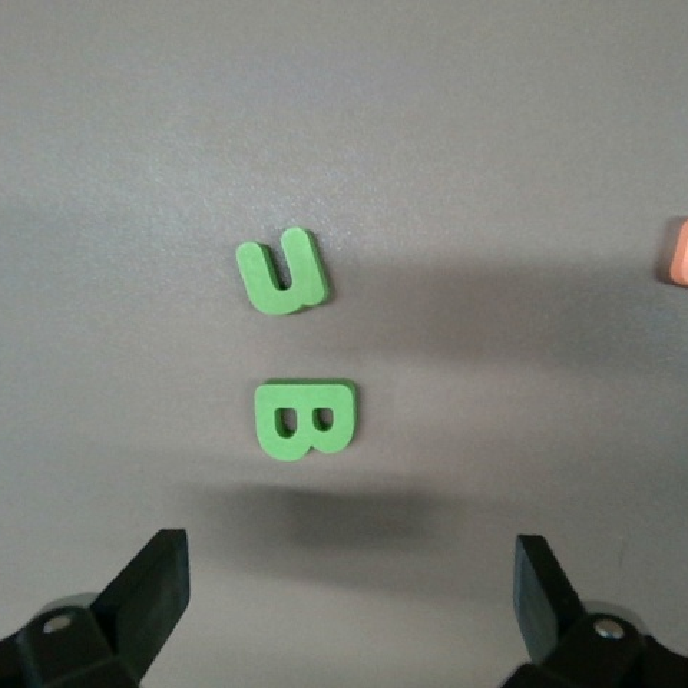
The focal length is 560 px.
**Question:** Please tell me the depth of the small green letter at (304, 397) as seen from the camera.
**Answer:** 173mm

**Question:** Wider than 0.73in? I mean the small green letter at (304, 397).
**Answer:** Yes

